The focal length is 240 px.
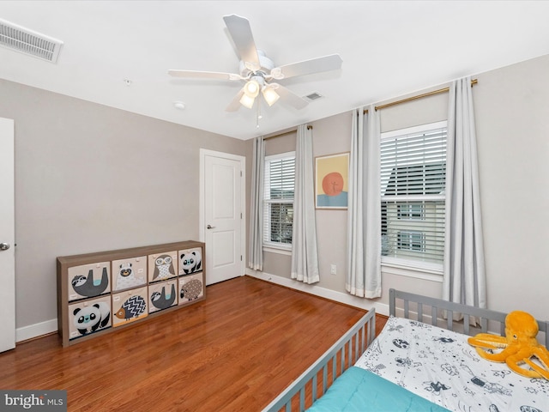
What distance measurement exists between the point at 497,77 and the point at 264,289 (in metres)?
3.63

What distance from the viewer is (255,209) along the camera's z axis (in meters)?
4.14

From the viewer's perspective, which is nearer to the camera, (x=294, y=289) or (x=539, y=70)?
(x=539, y=70)

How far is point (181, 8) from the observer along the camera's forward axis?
1.46m

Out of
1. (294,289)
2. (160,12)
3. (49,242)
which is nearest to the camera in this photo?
(160,12)

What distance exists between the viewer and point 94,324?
2363 millimetres

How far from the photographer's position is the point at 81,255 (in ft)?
8.57

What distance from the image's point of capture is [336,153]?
321cm

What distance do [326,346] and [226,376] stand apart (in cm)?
95

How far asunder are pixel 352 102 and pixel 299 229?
5.91 ft

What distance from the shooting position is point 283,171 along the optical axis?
392 centimetres

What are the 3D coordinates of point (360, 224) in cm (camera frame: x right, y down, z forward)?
(104, 22, 285)

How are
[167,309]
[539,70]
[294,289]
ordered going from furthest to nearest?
[294,289] → [167,309] → [539,70]

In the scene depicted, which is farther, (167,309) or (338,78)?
(167,309)

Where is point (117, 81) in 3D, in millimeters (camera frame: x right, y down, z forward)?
(-1524, -1207, 2311)

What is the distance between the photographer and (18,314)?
2.28 m

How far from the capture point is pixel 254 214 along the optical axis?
13.6 feet

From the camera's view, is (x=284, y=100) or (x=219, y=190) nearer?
(x=284, y=100)

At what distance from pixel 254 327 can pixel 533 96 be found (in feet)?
10.9

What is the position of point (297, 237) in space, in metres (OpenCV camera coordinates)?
(0.34, 0.46, 3.52)

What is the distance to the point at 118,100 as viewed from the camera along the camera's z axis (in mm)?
2719

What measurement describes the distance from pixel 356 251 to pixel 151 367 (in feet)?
7.70

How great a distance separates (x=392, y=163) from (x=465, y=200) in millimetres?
836
